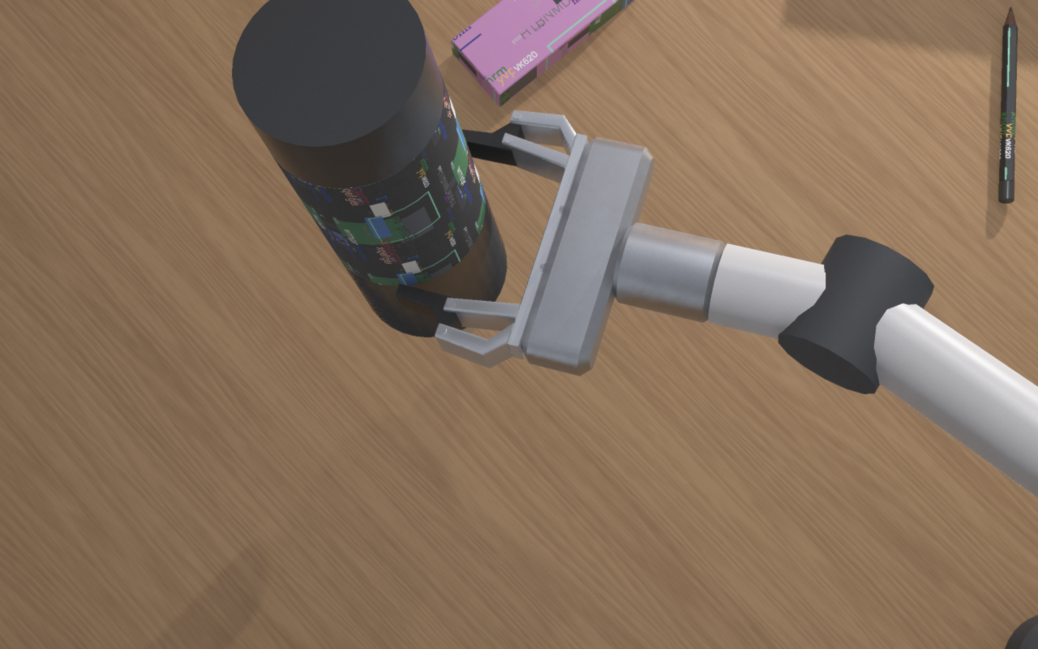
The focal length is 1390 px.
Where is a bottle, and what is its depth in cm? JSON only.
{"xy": [372, 148], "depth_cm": 60.8}
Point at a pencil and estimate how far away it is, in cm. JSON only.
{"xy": [1008, 110], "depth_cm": 97.2}
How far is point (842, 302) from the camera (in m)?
0.68
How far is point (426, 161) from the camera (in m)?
0.65
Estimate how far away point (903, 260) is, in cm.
67.7
